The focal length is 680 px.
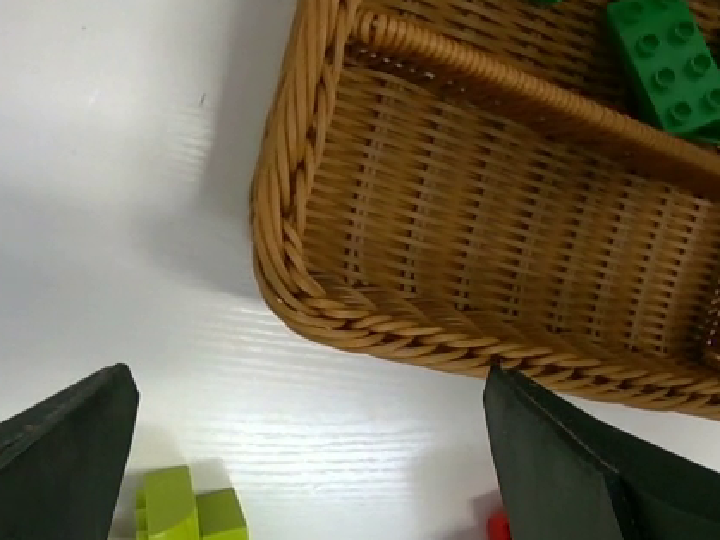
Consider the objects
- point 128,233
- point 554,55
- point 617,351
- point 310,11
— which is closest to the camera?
point 310,11

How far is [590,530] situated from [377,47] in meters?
0.167

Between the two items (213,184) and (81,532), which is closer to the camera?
(81,532)

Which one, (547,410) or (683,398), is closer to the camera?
(547,410)

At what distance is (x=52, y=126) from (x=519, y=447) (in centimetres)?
20.2

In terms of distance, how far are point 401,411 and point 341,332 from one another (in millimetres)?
101

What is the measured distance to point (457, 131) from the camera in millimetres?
292

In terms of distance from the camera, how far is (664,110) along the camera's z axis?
11.59 inches

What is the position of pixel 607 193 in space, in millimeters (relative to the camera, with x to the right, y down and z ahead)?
(118, -36, 326)

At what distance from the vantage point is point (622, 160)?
0.312 metres

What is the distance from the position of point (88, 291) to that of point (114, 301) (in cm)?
1.0

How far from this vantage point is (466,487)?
341 mm

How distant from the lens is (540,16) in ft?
0.967

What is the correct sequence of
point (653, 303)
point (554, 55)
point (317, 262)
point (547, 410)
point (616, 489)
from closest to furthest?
point (616, 489) → point (547, 410) → point (317, 262) → point (554, 55) → point (653, 303)

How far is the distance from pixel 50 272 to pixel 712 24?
12.44 inches

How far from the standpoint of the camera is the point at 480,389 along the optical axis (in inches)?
13.02

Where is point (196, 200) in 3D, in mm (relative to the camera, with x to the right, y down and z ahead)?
(-64, -27, 264)

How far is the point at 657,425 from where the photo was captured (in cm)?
37.8

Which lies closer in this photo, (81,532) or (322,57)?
(81,532)

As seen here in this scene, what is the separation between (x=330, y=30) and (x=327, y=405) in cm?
16.5

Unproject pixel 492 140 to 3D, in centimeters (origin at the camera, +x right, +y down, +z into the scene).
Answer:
(5.8, -5.6, 29.9)

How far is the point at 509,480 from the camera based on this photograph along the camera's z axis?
13.1 cm

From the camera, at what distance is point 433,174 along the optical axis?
0.290 m
